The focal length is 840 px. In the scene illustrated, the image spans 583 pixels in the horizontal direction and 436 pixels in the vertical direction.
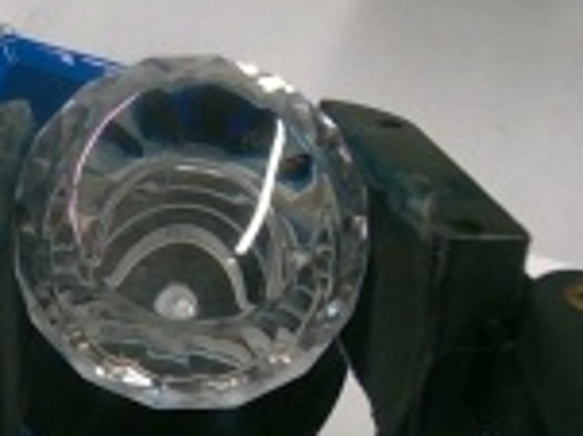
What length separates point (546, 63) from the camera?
26.3cm

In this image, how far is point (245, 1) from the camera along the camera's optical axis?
0.895 ft

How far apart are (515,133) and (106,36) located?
0.126 m

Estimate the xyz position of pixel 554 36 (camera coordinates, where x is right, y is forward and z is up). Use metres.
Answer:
(0.076, 0.268, 0.054)

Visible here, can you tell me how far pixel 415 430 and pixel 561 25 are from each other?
209 mm

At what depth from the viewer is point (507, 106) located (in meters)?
0.256

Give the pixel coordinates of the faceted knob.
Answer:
(191,218)

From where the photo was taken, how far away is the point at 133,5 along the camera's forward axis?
0.271 metres

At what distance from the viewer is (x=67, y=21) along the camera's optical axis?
0.267 metres

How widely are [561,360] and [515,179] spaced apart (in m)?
0.174

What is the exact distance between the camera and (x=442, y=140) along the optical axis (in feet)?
0.817

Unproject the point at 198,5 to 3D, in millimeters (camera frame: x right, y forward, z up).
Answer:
(-31, 272, 69)

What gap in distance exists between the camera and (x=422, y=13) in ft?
0.892

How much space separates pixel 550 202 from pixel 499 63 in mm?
48

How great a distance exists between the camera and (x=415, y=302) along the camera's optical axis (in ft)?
0.278
